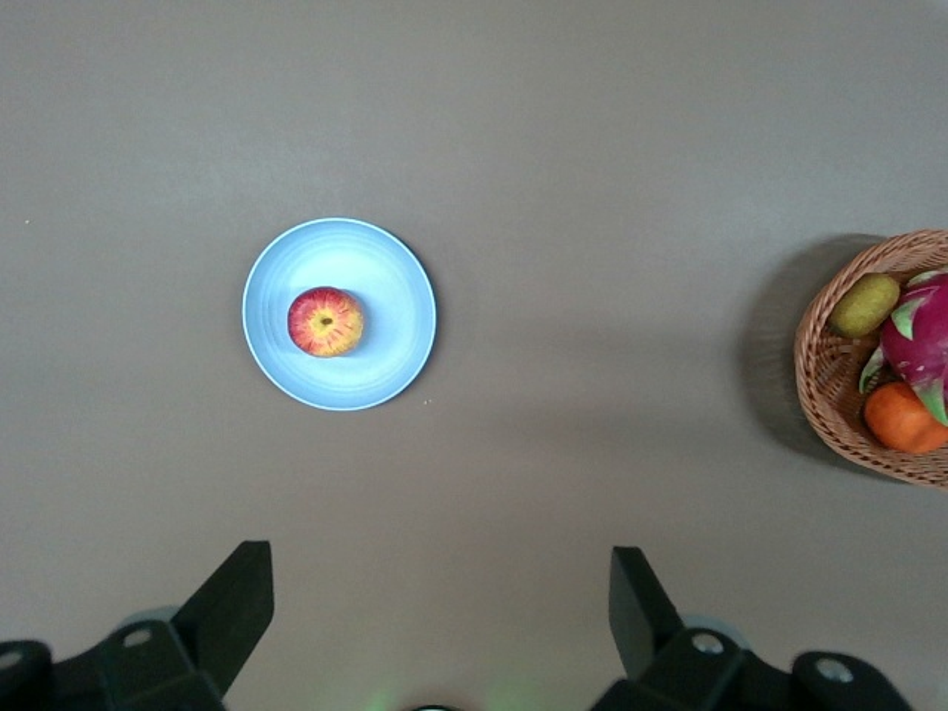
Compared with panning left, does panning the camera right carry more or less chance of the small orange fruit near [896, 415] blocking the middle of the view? more
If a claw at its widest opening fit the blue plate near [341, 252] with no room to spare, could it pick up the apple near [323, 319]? yes
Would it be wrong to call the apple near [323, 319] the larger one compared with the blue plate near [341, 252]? yes
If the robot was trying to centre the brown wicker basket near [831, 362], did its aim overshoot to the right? no
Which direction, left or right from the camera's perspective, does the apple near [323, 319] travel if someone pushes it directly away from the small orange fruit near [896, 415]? left
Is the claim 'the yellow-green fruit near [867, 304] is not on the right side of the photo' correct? no
